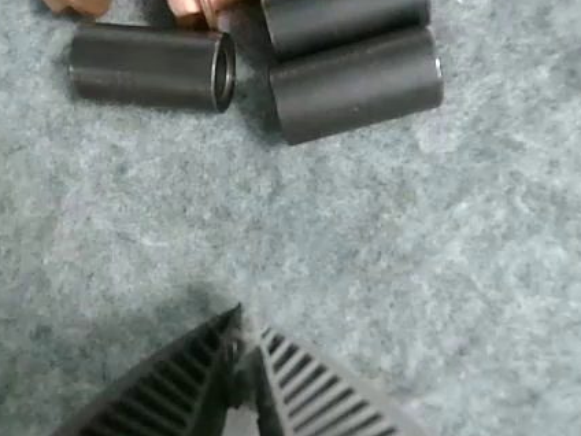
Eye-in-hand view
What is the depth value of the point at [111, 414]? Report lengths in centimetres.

9.6 cm

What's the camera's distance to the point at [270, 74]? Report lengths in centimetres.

12.8 cm

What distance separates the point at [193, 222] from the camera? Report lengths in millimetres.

140 mm

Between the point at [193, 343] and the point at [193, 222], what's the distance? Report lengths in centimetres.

3.2 cm

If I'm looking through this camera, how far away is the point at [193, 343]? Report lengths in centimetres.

11.8 cm

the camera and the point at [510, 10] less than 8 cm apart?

no

